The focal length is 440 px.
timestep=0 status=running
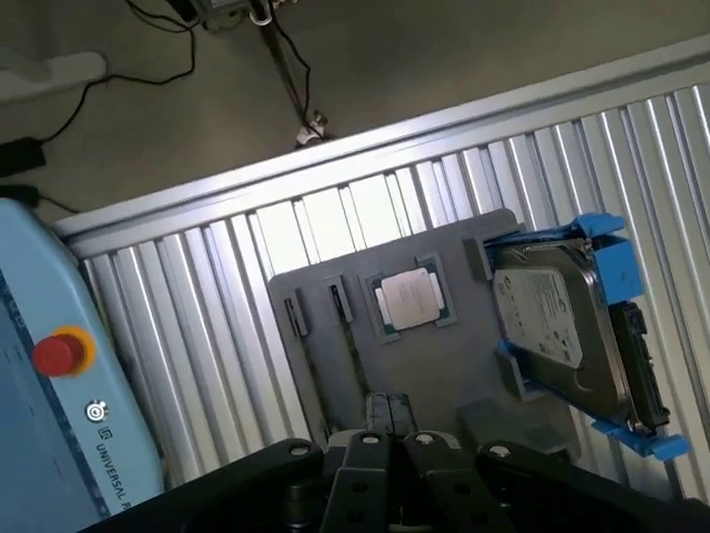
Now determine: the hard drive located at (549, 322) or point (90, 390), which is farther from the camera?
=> Point (90, 390)
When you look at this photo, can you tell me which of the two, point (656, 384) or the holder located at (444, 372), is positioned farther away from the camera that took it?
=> The holder located at (444, 372)
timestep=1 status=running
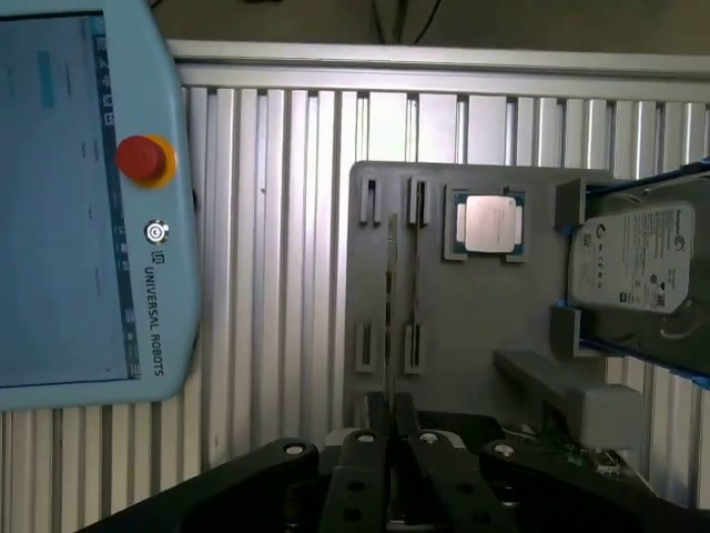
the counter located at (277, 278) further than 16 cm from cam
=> Yes
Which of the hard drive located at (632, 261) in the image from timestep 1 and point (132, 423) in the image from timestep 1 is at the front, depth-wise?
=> The hard drive located at (632, 261) in the image from timestep 1
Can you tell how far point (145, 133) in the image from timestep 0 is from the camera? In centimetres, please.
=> 118.3 cm
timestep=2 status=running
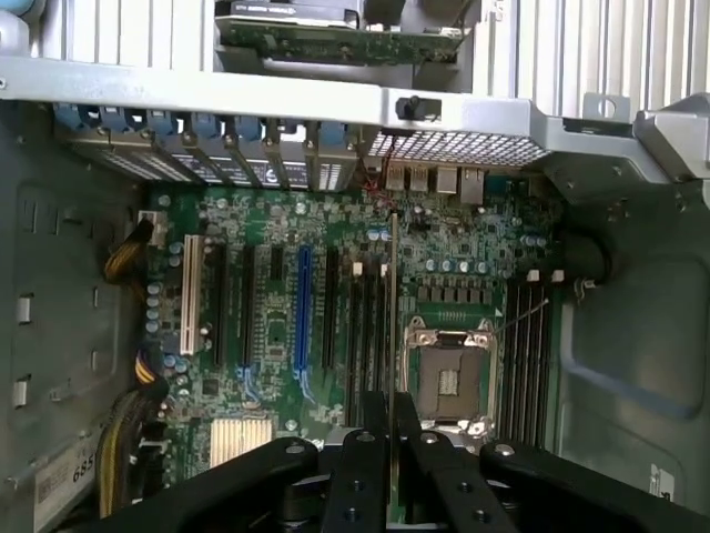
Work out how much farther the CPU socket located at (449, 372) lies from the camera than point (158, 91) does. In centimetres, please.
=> 16.8 cm
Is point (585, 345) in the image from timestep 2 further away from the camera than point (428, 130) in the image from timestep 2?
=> Yes
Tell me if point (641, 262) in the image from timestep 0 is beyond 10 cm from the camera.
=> Yes
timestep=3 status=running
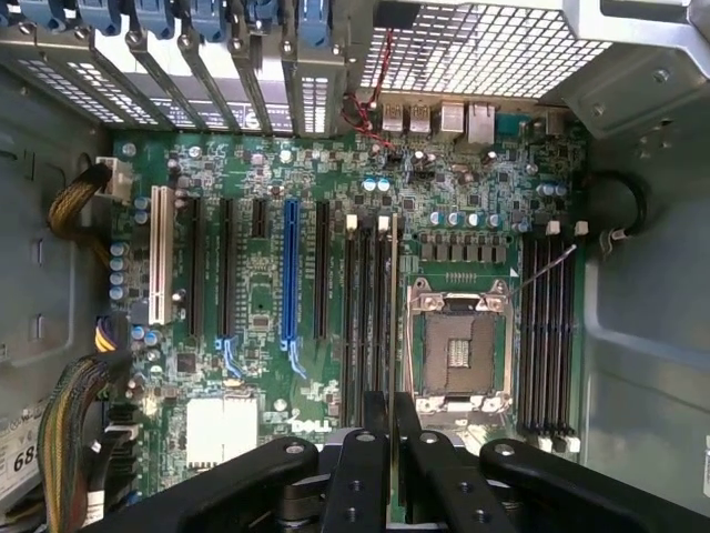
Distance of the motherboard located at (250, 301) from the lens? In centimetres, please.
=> 28.8 cm
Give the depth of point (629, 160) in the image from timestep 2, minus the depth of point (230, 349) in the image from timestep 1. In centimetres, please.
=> -13.8 cm
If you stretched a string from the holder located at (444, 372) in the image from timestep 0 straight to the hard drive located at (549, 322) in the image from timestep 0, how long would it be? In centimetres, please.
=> 11.4 cm
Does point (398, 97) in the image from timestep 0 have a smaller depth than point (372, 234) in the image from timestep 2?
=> No
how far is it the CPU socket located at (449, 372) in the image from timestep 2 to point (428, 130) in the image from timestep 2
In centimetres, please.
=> 21.2 cm
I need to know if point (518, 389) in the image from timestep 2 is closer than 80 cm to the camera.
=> Yes
